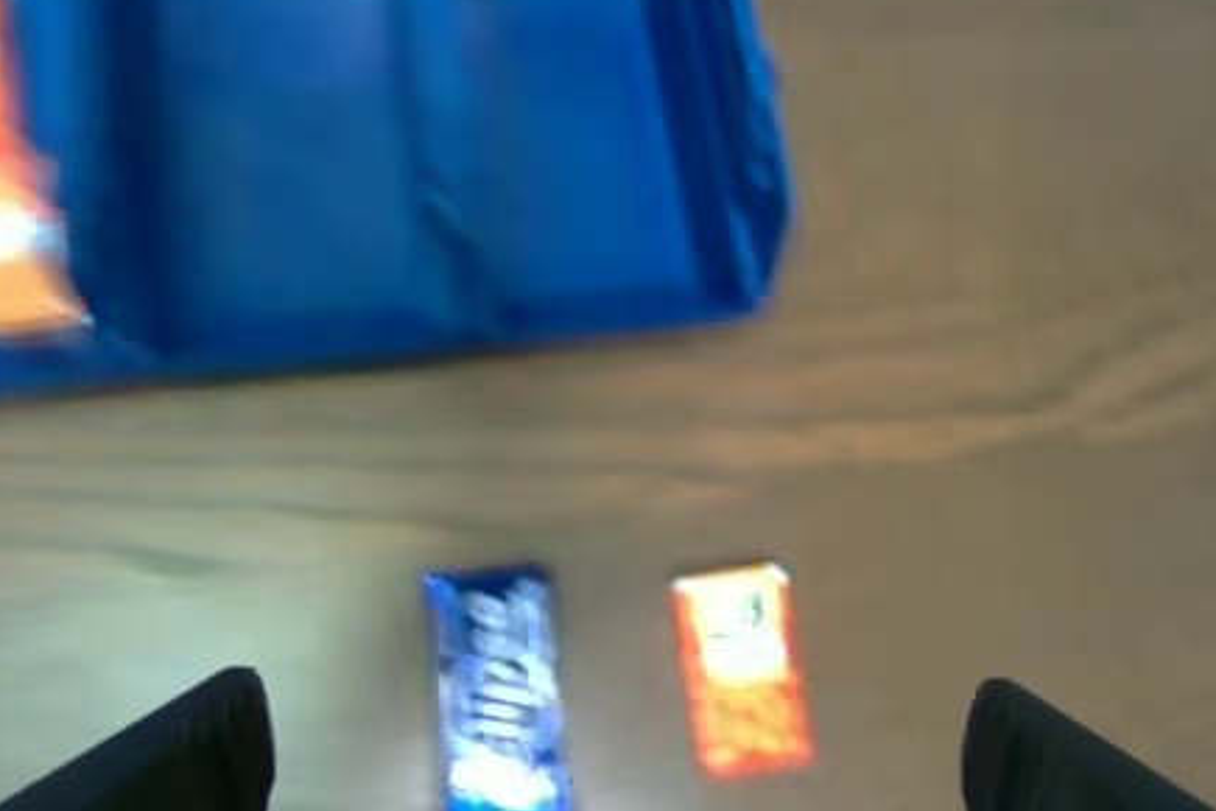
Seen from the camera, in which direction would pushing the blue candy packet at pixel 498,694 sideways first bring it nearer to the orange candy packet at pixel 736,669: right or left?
right
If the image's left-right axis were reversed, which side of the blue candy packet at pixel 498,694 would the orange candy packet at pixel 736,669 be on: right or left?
left
